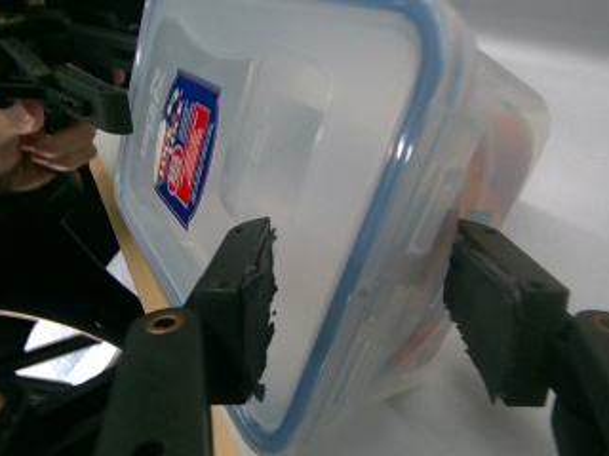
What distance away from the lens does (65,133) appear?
0.971ft

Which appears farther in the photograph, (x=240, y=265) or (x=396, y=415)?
(x=396, y=415)

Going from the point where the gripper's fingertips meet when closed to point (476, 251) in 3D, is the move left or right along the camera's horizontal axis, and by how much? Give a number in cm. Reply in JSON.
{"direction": "right", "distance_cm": 2.1}

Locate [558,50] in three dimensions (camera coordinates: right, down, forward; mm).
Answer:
(115, -80, 180)

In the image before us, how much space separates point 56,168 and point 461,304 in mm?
315

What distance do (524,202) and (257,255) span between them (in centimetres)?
12.5

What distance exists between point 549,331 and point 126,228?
335 millimetres

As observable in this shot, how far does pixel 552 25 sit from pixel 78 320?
1.654ft

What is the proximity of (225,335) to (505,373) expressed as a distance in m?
0.048

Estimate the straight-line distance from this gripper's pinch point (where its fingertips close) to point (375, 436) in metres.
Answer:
0.085

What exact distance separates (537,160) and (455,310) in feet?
0.339

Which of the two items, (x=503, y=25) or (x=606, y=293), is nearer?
(x=606, y=293)

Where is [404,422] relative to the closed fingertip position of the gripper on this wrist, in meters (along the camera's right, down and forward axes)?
(0.023, 0.066, 0.039)

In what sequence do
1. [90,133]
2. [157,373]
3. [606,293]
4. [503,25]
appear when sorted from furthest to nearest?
[90,133]
[503,25]
[606,293]
[157,373]

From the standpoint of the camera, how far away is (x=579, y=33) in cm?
17.7

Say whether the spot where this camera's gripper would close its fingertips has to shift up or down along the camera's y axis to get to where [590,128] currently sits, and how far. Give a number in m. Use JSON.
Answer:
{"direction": "up", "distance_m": 0.046}

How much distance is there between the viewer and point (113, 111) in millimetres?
201

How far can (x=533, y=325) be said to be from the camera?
66 mm

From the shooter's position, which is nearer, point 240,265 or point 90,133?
point 240,265

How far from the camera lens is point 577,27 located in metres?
0.179

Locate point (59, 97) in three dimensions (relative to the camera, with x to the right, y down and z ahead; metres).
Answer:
(-0.119, -0.064, 0.207)

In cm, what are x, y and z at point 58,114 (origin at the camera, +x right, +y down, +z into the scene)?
(-16.9, -7.8, 29.1)

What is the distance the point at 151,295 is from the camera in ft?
0.926

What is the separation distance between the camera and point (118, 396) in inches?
2.03

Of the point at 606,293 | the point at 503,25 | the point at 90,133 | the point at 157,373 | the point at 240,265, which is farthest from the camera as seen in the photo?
the point at 90,133

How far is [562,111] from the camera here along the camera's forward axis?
0.545 ft

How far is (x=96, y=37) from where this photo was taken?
0.257 m
